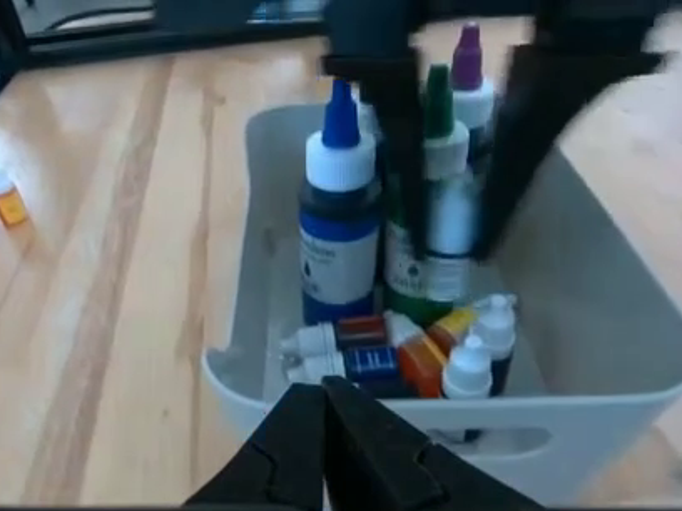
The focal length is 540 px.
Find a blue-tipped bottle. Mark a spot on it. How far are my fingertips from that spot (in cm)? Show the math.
Where the fingertips would meet: pixel (321, 394), depth ≈ 10.9 cm
Blue-tipped bottle: pixel (341, 189), depth ≈ 20.9 cm
Ahead = object depth - fingertip depth = 20.9 - 10.9 = 10.0 cm
Right of the fingertips ≈ 1.8 cm
Down from the fingertips ≈ -6.2 cm
Distance = sqrt(ahead^2 + right^2 + down^2) = sqrt(10.0^2 + 1.8^2 + (-6.2)^2) = 11.9 cm
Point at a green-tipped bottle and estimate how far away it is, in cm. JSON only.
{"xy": [420, 294], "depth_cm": 23.6}
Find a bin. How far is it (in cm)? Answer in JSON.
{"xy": [609, 353], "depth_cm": 19.3}
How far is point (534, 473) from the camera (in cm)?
16.6
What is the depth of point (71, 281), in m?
0.323
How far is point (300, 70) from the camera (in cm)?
53.3
